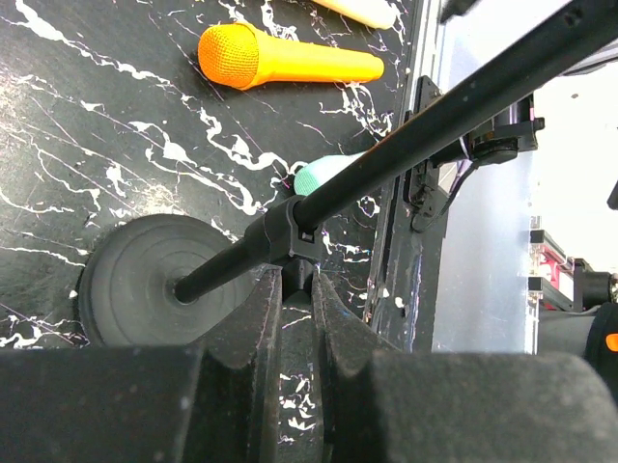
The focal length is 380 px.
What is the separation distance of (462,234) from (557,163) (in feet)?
2.04

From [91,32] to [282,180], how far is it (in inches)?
7.27

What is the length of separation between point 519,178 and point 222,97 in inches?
28.55

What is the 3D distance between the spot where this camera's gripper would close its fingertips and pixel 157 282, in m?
0.15

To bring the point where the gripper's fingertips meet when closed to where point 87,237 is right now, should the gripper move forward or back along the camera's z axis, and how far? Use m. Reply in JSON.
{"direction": "forward", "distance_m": 0.094}

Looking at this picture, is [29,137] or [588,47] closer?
[588,47]

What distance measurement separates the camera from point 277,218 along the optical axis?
148mm

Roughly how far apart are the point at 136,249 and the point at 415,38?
0.50 meters

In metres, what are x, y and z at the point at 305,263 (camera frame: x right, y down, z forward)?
(0.001, 0.011, 0.142)

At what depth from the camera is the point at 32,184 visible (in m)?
0.23

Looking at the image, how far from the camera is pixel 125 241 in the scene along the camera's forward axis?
25.0 cm

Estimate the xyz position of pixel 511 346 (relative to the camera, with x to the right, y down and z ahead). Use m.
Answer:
(0.406, 0.218, 0.726)

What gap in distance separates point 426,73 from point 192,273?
1.616 feet

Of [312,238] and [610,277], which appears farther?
[610,277]

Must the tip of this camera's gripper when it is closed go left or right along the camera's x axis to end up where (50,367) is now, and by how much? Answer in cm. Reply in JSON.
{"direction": "left", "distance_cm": 2.0}

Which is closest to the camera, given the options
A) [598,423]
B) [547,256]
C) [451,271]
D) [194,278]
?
[598,423]

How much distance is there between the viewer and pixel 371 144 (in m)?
0.46

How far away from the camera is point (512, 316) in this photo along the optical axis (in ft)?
2.42

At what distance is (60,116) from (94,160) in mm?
32

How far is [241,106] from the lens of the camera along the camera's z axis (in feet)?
1.09

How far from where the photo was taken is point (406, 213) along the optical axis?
501 mm

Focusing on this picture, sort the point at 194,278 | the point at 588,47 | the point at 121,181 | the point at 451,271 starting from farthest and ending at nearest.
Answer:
1. the point at 451,271
2. the point at 121,181
3. the point at 194,278
4. the point at 588,47

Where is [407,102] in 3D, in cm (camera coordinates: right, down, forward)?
(14.5, -18.2, 52.0)

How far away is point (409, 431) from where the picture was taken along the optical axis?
0.098 feet

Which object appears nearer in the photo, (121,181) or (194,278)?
(194,278)

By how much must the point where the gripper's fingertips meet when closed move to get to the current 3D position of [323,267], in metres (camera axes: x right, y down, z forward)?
(0.024, 0.016, 0.240)

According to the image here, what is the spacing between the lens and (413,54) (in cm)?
54.0
